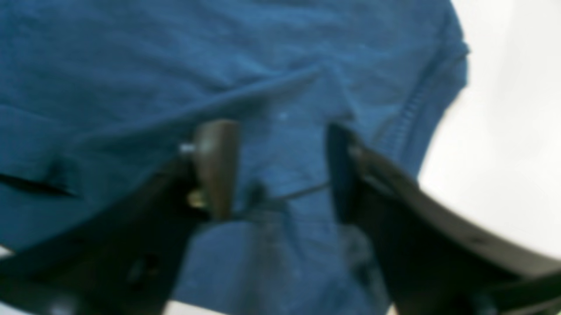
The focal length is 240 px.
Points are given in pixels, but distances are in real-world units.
- Say how far the spot at (483, 122) is from the spot at (546, 56).
- 0.077 metres
- please estimate depth for the spot at (515, 207)
- 0.184 metres
- Tell me if the spot at (451, 78) is nearer to the camera than 0.1 metres.
- no
- how far away is the spot at (456, 129) from the camera in this shot
- 0.177 metres
- Measure the spot at (451, 78) to the spot at (456, 129), straight line.
- 0.040 metres
